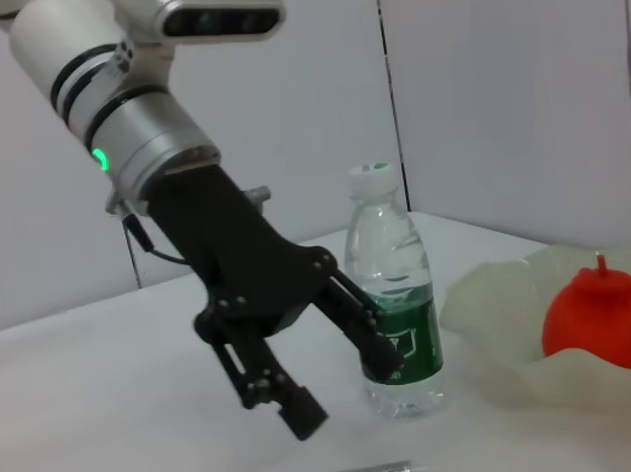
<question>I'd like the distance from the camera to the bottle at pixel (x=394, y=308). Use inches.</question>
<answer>Somewhere near 19.5in.</answer>
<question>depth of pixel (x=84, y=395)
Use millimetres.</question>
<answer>Around 653mm.</answer>
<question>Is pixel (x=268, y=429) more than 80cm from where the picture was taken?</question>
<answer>No</answer>
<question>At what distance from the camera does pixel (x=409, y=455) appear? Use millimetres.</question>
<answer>The depth is 478mm.</answer>
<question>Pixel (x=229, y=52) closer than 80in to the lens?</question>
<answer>Yes</answer>
